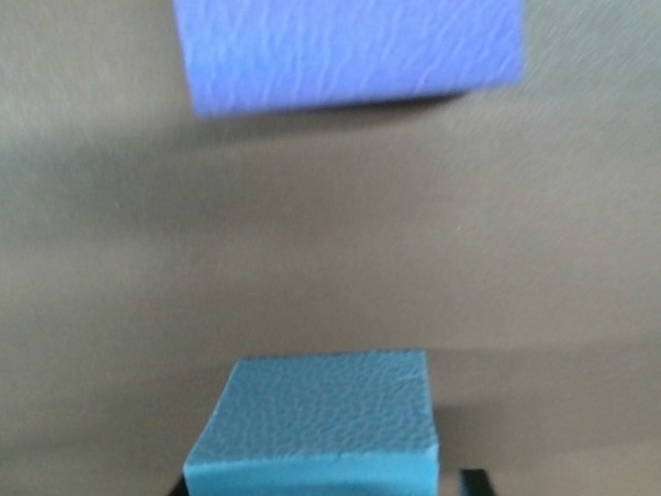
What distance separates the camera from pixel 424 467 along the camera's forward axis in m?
0.12

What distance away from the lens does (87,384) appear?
0.18 m

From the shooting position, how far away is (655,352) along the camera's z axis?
0.16 meters

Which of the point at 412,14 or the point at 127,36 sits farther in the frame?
the point at 127,36

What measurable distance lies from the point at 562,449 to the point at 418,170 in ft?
0.33

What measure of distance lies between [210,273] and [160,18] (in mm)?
69

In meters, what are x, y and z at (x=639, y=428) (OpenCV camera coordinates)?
(0.098, 0.057, 0.170)

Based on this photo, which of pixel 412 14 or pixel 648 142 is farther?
pixel 648 142

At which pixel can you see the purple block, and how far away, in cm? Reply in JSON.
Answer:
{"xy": [343, 16], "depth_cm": 9.2}

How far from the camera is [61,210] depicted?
0.555 ft

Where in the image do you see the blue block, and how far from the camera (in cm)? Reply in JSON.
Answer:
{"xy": [326, 415], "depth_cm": 13.4}

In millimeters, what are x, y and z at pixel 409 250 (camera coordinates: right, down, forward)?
(23, 1, 163)

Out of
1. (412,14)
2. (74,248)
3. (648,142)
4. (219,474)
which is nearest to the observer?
(412,14)

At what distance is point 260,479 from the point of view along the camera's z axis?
119 mm

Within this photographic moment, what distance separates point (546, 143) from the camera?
15.3cm

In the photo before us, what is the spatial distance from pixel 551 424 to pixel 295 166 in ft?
0.37

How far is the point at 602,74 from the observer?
0.15m

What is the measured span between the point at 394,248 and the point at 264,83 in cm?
7.8

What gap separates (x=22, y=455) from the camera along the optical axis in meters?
0.19
